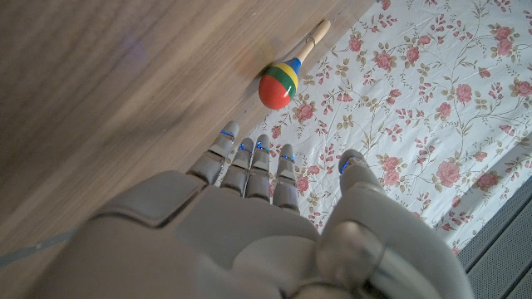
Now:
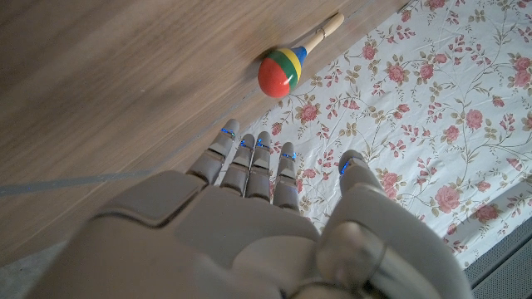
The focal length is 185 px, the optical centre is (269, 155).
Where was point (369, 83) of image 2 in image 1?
[359, 74]
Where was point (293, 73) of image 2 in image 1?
[291, 85]
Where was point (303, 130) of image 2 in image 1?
[302, 129]
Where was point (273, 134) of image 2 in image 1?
[274, 137]
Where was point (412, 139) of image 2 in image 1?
[407, 122]
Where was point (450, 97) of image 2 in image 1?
[438, 76]
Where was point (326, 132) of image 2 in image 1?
[324, 128]
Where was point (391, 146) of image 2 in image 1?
[388, 131]
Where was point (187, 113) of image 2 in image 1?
[198, 137]
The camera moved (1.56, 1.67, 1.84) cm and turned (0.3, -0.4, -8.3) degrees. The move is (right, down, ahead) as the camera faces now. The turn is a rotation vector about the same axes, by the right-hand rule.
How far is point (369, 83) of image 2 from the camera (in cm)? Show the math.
In image 1: (359, 74)
Lens distortion: small, but non-square pixels can throw off triangulation
Depth ≈ 64.8 cm
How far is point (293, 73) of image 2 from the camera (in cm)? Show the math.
In image 1: (291, 85)
Lens distortion: small, but non-square pixels can throw off triangulation
Depth ≈ 25.8 cm
